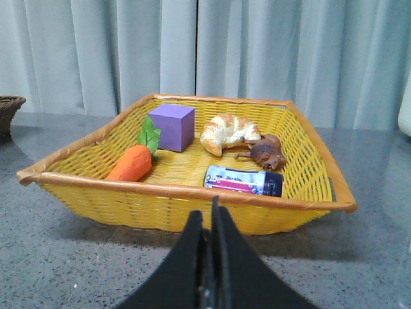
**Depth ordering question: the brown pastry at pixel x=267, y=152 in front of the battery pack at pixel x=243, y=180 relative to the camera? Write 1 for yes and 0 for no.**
0

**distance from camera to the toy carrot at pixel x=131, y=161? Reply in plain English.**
Relative to the camera, the toy carrot at pixel x=131, y=161 sits at a depth of 39.7 centimeters.

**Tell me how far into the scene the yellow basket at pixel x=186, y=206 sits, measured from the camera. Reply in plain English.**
The yellow basket at pixel x=186, y=206 is at a depth of 27.3 centimeters.

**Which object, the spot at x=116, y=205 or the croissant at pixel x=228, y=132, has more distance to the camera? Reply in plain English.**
Between the croissant at pixel x=228, y=132 and the spot at x=116, y=205, the one that lies farther from the camera is the croissant at pixel x=228, y=132.

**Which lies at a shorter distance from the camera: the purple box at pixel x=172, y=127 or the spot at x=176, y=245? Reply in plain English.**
Checking the purple box at pixel x=172, y=127 against the spot at x=176, y=245, the one with less depth is the spot at x=176, y=245.

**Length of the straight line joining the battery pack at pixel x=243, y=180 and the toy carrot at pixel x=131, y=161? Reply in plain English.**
The distance from the battery pack at pixel x=243, y=180 to the toy carrot at pixel x=131, y=161 is 15.4 centimeters.

